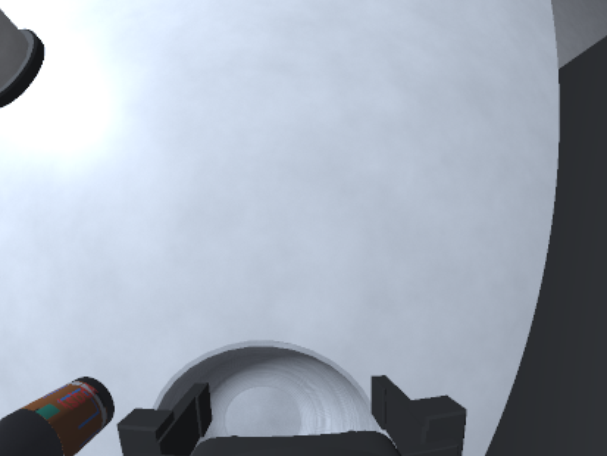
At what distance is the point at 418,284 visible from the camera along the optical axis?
0.879 feet

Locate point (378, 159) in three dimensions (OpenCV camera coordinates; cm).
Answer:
(6.1, -5.7, 28.0)

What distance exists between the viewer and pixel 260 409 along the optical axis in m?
0.235

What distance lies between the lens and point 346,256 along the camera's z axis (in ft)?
0.868

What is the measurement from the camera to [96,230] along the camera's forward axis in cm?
24.6

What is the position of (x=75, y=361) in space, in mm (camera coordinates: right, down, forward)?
(-185, 102, 227)

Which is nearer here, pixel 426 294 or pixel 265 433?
pixel 265 433

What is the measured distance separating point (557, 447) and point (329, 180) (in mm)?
574

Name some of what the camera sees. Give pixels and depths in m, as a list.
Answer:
- bottle [36, 442]: 0.124 m

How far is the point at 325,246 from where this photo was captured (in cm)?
26.4

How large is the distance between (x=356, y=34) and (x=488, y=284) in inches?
10.14

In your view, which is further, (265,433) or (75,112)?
(75,112)

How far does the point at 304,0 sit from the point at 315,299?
0.927 feet

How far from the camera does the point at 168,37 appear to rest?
0.279m

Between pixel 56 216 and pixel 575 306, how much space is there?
76.5 cm

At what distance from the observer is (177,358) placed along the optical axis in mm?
238

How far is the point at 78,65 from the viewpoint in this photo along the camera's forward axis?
26.6 cm
